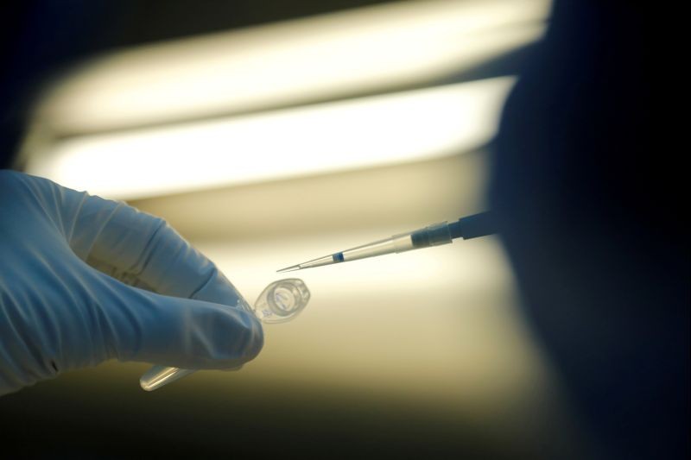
How long do you think the microcentrifuge tube at pixel (263, 309) is (inches)? Return JSON. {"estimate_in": 2.1}
Distance of the pipette shaft at pixel (409, 240) relative to the microcentrifuge tube at pixel (263, 309) (inches)? Return JSON. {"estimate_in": 1.9}
